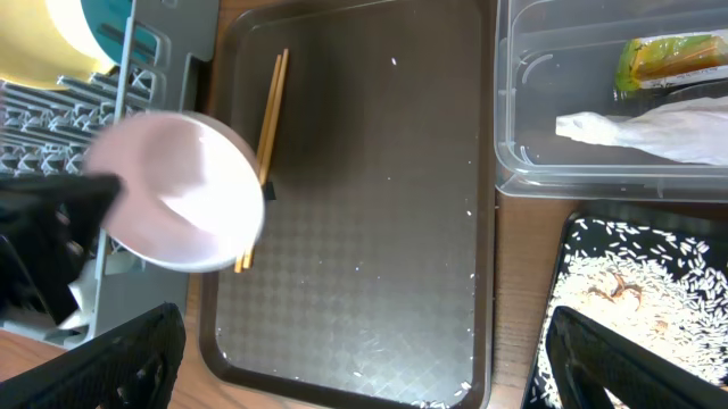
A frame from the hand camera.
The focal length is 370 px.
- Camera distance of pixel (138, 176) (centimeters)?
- 26.8 centimeters
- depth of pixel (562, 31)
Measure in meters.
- 0.300 meters
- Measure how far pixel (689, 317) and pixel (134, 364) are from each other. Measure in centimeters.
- 33.3 centimeters
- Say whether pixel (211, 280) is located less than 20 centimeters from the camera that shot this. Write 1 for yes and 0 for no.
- 0
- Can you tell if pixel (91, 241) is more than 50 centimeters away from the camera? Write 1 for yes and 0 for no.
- 0
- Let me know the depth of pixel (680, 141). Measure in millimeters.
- 248 millimeters
